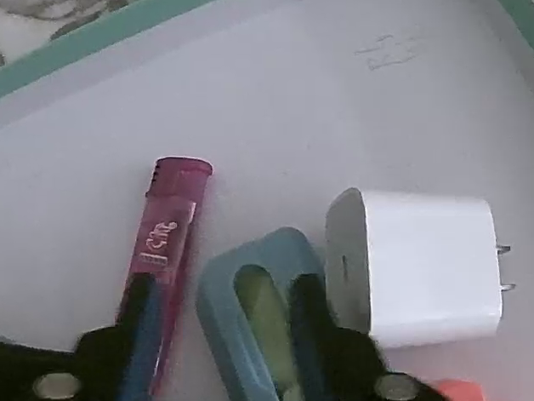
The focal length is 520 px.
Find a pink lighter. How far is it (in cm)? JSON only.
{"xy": [174, 194], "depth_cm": 17.5}
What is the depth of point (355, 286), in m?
0.129
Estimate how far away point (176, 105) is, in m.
0.201
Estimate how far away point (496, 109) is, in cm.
16.7
